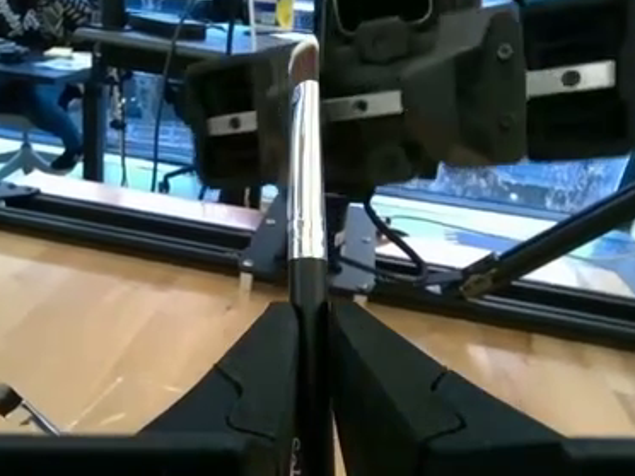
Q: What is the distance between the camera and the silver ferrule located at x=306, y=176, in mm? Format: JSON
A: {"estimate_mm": 121}
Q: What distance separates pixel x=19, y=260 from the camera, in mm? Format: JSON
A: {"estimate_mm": 515}
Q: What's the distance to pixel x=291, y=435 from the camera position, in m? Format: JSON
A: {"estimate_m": 0.072}
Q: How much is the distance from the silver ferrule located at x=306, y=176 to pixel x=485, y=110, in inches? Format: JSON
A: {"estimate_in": 4.9}
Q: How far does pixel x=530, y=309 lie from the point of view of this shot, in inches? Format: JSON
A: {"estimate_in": 22.5}
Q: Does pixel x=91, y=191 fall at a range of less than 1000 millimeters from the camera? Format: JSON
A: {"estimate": true}
